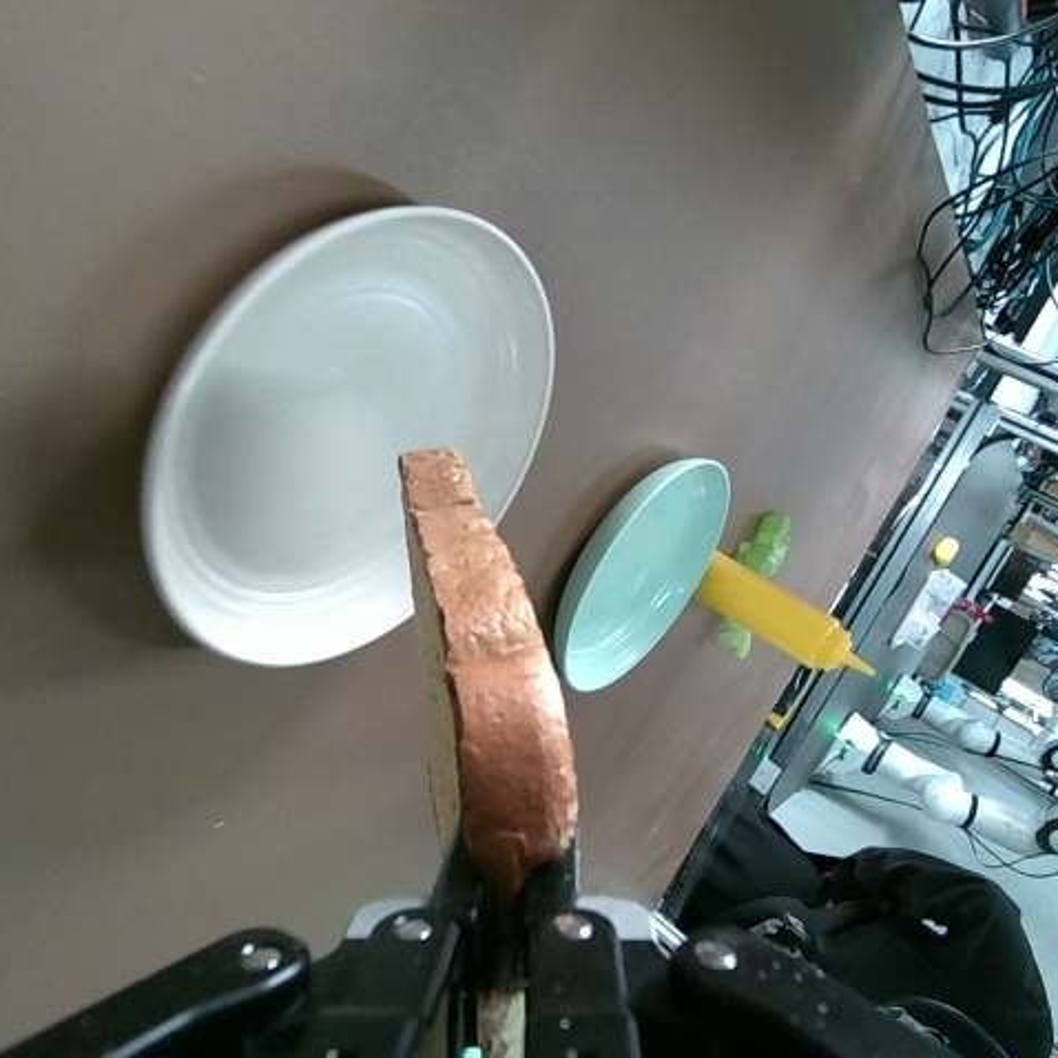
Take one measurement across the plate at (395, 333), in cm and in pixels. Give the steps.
Actual size ≈ 19.2 cm
Opposite edges: (173, 613), (515, 245)
Apparent size = sqrt((515 - 173)^2 + (613 - 245)^2) = 502 px
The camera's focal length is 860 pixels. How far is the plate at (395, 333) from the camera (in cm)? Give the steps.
Distance from the camera = focal length * actual size / apparent size = 860 * 19.2 / 502 = 32.9 cm
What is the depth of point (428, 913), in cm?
12.1
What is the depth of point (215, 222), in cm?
26.8
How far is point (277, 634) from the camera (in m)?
0.362
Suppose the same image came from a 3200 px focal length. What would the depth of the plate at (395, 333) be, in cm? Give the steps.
Distance from the camera = focal length * actual size / apparent size = 3200 * 19.2 / 502 = 122.4 cm
